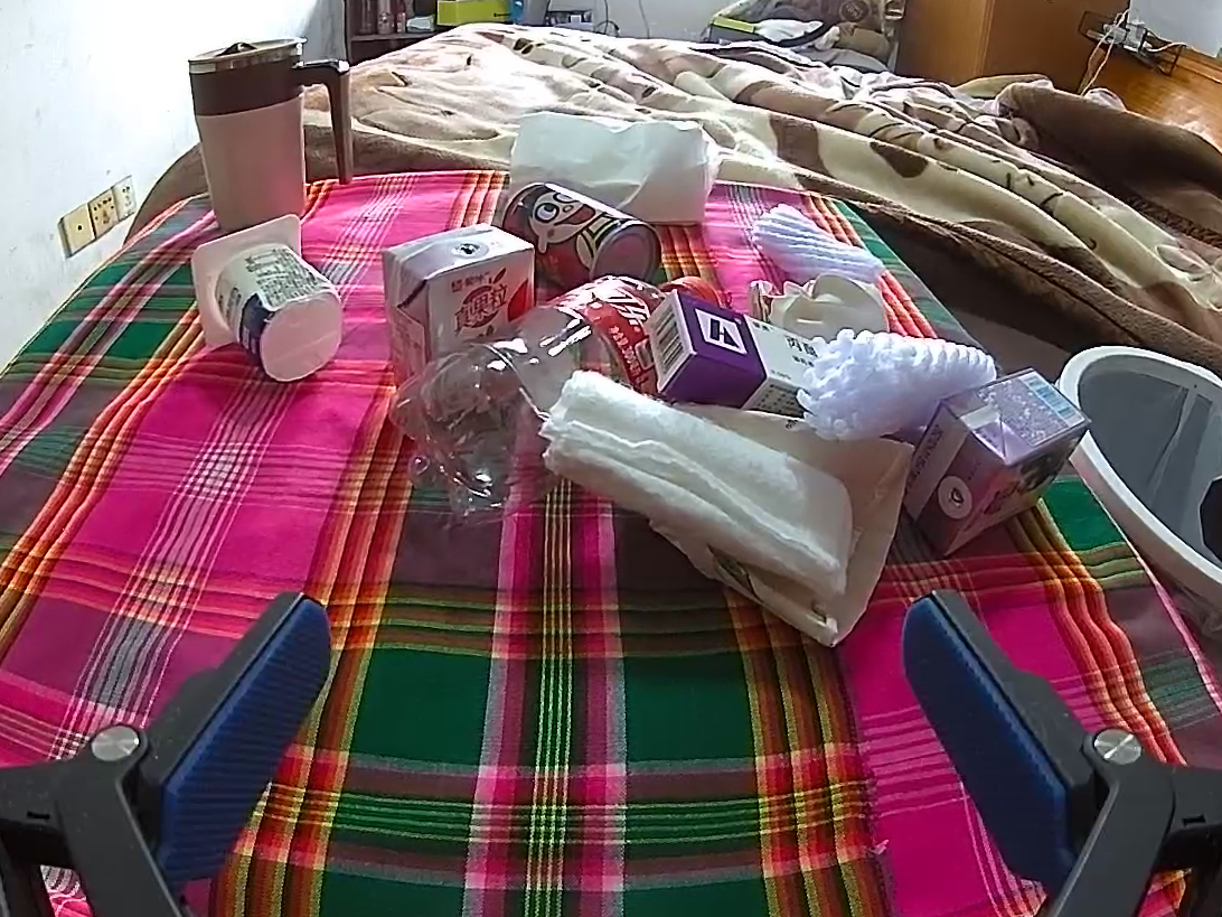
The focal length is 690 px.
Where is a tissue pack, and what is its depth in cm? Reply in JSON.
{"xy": [613, 165], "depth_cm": 43.2}
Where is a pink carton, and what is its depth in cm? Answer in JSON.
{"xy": [457, 299], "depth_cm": 24.9}
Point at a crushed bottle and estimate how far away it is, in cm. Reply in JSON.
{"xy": [490, 400], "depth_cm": 21.9}
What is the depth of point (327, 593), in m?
0.208
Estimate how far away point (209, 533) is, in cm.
22.0
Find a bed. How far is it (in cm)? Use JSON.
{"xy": [99, 523], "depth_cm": 21.3}
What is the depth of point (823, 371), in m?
0.206
